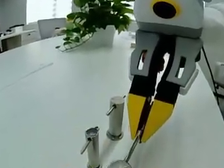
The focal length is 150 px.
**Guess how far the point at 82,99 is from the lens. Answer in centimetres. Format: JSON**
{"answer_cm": 31.8}

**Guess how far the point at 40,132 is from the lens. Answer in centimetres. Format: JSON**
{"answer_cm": 21.7}

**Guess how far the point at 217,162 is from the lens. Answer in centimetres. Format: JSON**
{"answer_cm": 16.7}

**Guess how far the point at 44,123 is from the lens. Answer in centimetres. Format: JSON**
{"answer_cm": 23.8}

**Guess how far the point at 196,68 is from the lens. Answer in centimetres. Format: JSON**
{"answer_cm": 14.1}

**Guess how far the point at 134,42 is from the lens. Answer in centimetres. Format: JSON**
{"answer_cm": 112.7}

